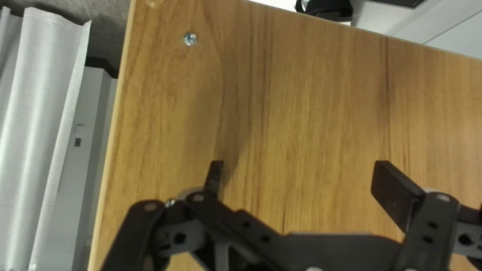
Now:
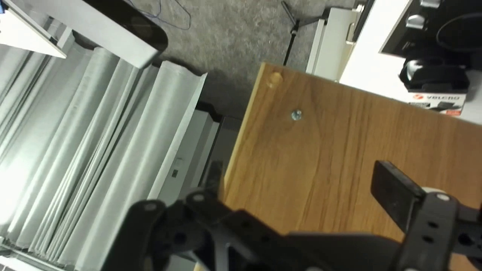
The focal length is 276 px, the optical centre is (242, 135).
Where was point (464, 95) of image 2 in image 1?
[349, 23]
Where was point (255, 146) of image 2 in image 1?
[144, 82]
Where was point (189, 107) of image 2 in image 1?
[77, 64]
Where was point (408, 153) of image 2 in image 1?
[313, 70]
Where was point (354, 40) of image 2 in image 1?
out of view
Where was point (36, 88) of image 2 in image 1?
out of view
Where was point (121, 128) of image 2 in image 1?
out of view
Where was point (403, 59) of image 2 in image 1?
out of view
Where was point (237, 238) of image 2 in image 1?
on the gripper
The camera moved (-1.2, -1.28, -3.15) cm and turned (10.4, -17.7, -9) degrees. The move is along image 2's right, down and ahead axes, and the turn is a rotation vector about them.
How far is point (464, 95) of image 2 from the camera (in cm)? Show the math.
In image 1: (349, 23)
Lens distortion: small
With the camera's turn undone = (349, 23) rotated by (-10.4, 17.7, 9) degrees = (470, 89)
Shift in x = 470 - 464 = 6 px, too small to triangulate
Estimated depth ≈ 81.7 cm
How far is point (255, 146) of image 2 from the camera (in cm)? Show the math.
In image 1: (144, 82)
Lens distortion: small
With the camera's turn undone = (144, 82) rotated by (-10.4, 17.7, 9) degrees = (239, 127)
Shift in y = 127 - 146 = -19 px
Pixels from centre = 127 - 135 = -8 px
Depth = (focal length * move down - pixels from centre * move ahead) / shift = (276 * (-1.28) - (-8) * (-3.15)) / (-19) = (-353.28 - 25.2) / (-19) = -378.48 / (-19) = 19.9 cm
